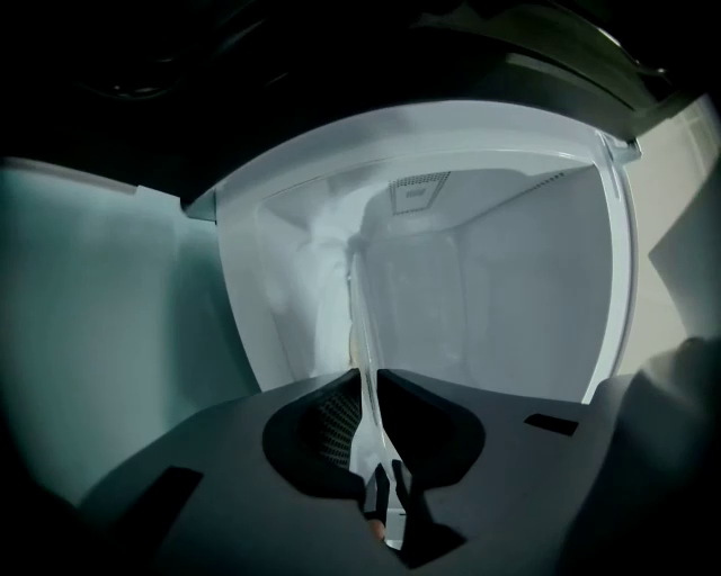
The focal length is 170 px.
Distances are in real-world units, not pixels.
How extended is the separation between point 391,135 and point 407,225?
227 millimetres

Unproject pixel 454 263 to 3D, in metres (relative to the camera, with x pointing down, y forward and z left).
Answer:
(-0.042, 0.289, -0.165)

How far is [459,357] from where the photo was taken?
0.999ft

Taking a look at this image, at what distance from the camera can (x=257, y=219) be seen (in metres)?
0.067

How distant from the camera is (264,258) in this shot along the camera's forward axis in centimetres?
7.1

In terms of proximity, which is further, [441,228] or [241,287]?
[441,228]

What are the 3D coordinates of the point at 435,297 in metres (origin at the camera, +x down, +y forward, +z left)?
(0.021, 0.307, -0.134)

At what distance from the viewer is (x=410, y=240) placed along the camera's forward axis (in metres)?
0.301

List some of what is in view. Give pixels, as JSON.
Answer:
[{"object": "clear glass turntable plate", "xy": [358, 326]}]

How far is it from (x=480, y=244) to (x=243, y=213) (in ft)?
0.869

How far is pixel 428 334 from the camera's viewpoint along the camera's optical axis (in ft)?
1.040

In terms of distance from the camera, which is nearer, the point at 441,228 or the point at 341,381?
the point at 341,381

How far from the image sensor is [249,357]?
7.9 cm

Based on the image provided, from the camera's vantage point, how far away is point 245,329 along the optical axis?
3.00 inches

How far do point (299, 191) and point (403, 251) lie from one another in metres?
0.263

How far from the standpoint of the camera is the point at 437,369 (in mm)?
313

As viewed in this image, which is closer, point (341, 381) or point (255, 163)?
point (255, 163)

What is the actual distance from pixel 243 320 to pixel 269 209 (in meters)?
0.056
